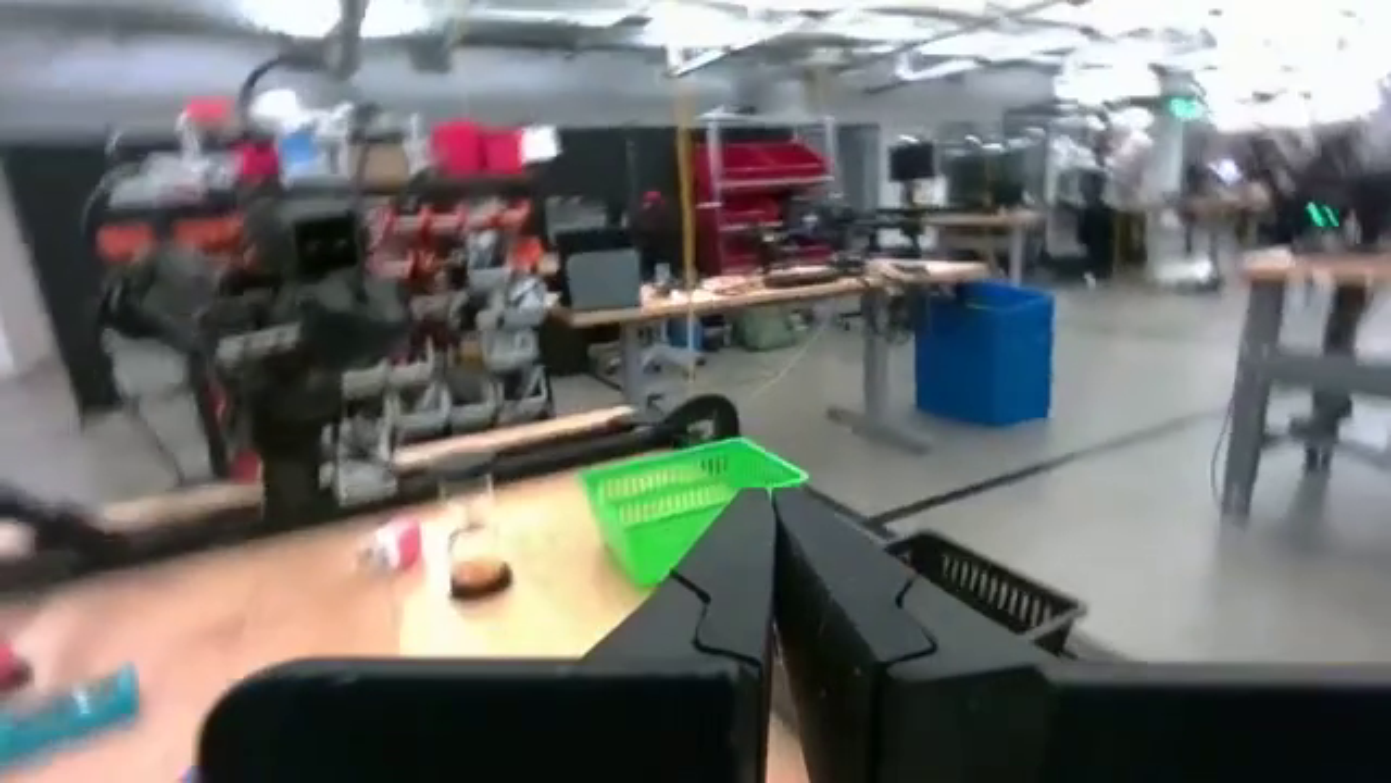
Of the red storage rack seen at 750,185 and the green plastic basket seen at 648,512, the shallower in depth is the green plastic basket.
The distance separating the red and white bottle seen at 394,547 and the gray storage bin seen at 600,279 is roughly 1.825 m.
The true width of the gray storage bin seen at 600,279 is 0.242 m.
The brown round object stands 0.019 m high.
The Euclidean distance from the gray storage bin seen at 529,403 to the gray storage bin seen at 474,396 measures 0.176 m.
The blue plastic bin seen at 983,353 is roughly 0.594 m across.
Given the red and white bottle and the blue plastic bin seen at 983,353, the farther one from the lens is the blue plastic bin.
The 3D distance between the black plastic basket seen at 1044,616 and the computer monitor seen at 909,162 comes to 5.307 m.
